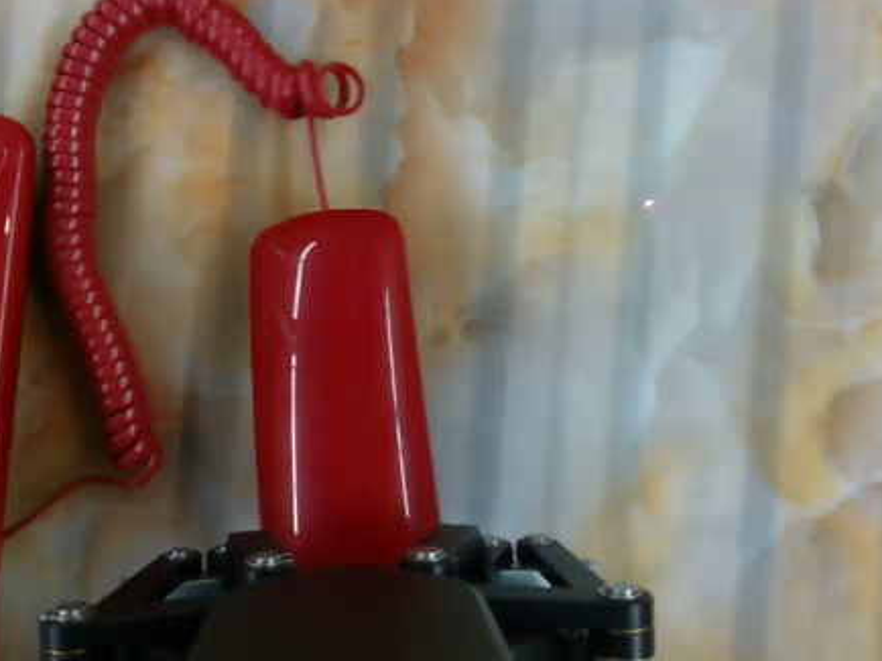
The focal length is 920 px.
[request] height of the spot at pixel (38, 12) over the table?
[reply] Its height is 0.0 cm.
